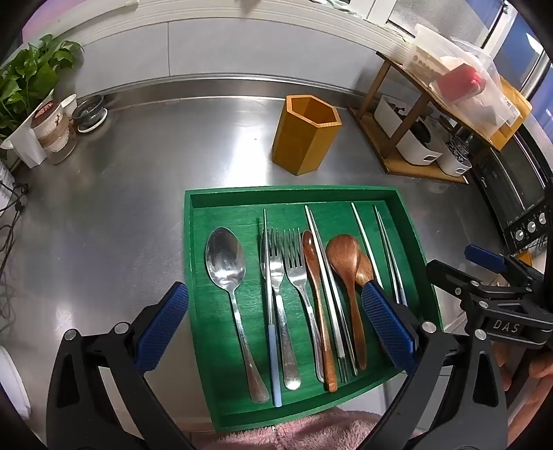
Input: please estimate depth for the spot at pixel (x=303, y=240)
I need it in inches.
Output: Around 10.3 in.
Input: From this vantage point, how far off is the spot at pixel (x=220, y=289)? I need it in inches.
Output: Approximately 8.7 in.
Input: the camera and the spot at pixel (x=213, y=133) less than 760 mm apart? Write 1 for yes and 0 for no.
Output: 1
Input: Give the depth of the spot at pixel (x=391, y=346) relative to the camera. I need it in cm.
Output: Its depth is about 6.8 cm.
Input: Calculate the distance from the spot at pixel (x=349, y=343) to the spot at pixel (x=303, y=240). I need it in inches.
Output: ~5.6 in
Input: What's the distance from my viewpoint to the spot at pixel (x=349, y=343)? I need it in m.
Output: About 0.214 m.
